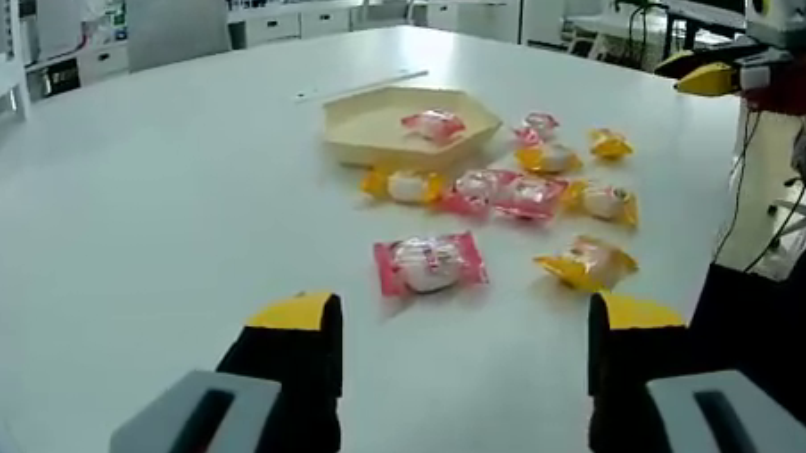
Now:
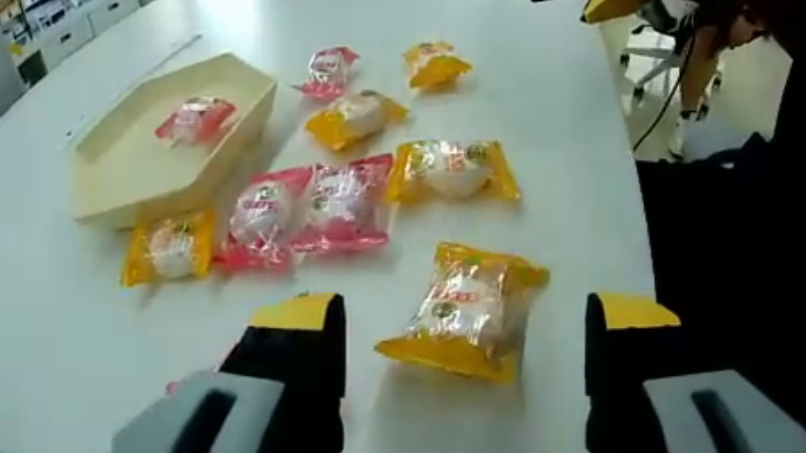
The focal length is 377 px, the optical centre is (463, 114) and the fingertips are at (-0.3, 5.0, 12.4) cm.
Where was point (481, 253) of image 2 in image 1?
[604, 243]
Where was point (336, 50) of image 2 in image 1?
[544, 115]
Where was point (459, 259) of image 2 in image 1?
[591, 240]
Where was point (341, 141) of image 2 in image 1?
[538, 167]
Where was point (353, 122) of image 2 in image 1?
[549, 159]
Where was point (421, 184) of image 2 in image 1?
[580, 202]
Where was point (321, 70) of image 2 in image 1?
[532, 125]
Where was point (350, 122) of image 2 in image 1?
[546, 158]
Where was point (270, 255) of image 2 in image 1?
[477, 206]
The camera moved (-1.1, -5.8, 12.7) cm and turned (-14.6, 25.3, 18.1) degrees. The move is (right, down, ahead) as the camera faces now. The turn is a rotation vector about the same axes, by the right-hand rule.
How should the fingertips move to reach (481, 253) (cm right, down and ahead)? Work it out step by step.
Match in image 1: (604, 243)
Lens distortion: large, but it mostly cancels out here
Without the rotation = (604, 243) rotated by (14.6, -25.3, -18.1) degrees = (446, 118)
Disparity in y = 118 - 253 = -135 px
Pixels from centre = 118 - 114 = 4 px
Depth = (focal length × move down - pixels from centre × move ahead) / disparity = (377 × (-5.8) - 4 × 12.7) / (-135) = (-2186.6 - 50.8) / (-135) = -2237.4 / (-135) = 16.6 cm
Right of the camera ≈ 0.8 cm
Down from the camera ≈ 6.4 cm
From the fingertips = (right, down, depth) - fingertips = (0.8, 6.4, 16.6) - (-0.3, 5.0, 12.4) = (1.1, 1.4, 4.2) cm
Between the fingers? no
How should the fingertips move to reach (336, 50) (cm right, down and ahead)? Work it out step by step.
Match in image 1: (544, 115)
Lens distortion: too large to triangulate
Estimated depth ≈ 31.9 cm
Right of the camera ≈ -11.4 cm
Down from the camera ≈ -5.7 cm
From the fingertips = (right, down, depth) - fingertips = (-11.4, -5.7, 31.9) - (-0.3, 5.0, 12.4) = (-11.1, -10.7, 19.5) cm
Between the fingers? no
